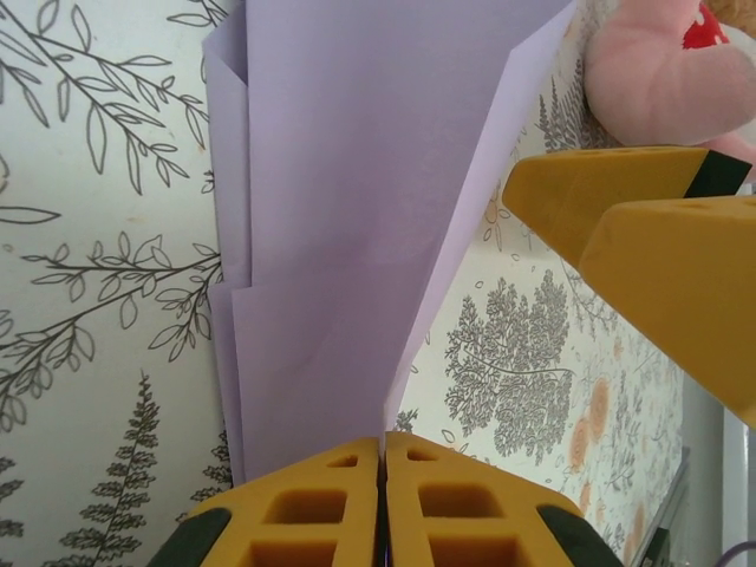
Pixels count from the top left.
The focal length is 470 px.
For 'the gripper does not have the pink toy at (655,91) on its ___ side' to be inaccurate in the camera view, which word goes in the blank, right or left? Right
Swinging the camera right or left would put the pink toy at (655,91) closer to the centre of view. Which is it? Right
